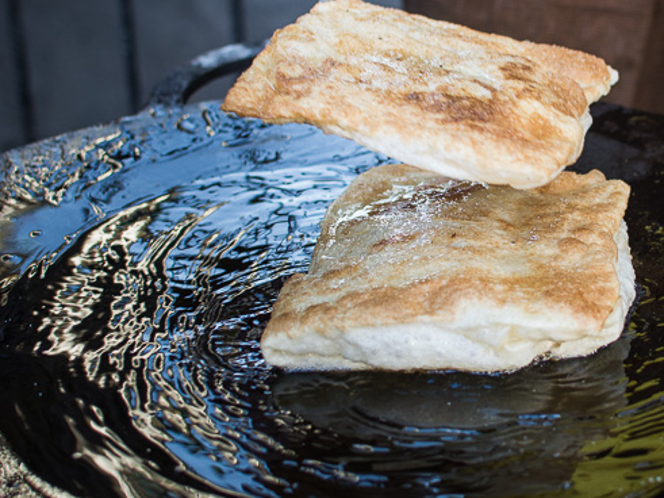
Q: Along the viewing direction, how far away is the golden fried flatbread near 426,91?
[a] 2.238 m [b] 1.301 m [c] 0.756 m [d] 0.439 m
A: c
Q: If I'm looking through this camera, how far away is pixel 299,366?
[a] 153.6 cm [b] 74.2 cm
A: b
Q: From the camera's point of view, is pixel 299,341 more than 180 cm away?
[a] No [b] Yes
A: a
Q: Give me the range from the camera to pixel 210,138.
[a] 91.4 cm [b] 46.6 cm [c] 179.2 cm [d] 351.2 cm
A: a
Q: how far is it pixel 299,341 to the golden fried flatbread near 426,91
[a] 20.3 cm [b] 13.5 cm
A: b
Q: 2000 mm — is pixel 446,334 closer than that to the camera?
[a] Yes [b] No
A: a
